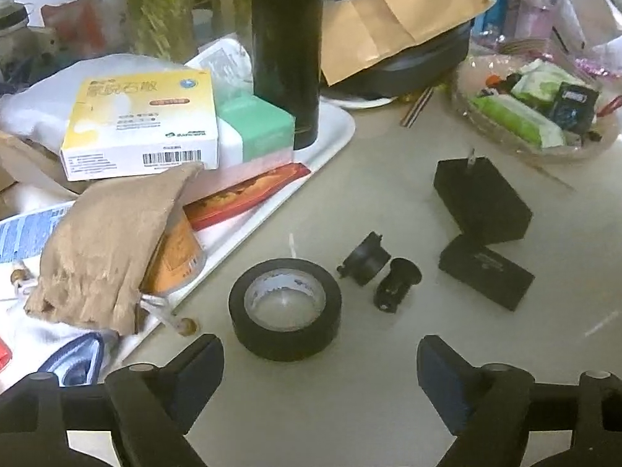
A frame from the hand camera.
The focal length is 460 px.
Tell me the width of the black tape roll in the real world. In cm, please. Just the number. 7.1
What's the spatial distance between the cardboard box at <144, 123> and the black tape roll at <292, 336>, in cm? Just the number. 17.6
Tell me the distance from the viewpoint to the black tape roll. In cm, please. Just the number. 27.4
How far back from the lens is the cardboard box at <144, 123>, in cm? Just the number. 29.8
